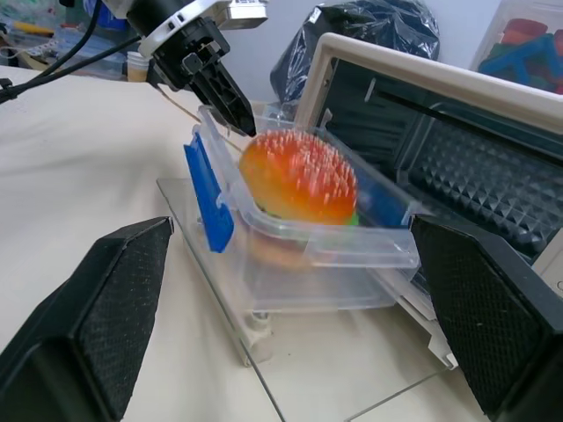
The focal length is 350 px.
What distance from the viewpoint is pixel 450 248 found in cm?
8.1

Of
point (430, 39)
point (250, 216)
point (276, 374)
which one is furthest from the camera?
point (430, 39)

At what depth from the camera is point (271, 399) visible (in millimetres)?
192

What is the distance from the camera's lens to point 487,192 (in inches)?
14.81

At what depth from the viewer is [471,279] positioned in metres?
0.072

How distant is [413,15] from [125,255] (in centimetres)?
75.6

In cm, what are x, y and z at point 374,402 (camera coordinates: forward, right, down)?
(20.9, 5.9, 11.7)

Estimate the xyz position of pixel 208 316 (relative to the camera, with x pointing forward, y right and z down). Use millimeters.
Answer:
(232, -46, 71)

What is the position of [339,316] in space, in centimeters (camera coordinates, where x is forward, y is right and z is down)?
(26.8, 4.8, 8.3)

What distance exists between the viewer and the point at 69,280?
6.4cm

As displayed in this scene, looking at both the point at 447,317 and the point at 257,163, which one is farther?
the point at 257,163

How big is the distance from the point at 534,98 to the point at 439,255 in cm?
17.8

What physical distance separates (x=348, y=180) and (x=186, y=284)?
0.449 feet

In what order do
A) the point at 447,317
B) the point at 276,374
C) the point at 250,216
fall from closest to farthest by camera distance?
the point at 447,317, the point at 250,216, the point at 276,374

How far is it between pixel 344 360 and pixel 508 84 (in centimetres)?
20.5

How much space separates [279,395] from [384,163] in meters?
0.356

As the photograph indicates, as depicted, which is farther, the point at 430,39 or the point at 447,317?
the point at 430,39

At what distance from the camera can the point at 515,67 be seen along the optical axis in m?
0.236

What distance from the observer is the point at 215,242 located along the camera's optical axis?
20.7cm

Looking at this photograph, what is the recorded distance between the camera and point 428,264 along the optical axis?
92 millimetres

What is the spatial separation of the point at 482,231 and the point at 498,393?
0.032 meters

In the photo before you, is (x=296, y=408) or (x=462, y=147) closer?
(x=296, y=408)

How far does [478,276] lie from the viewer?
70mm
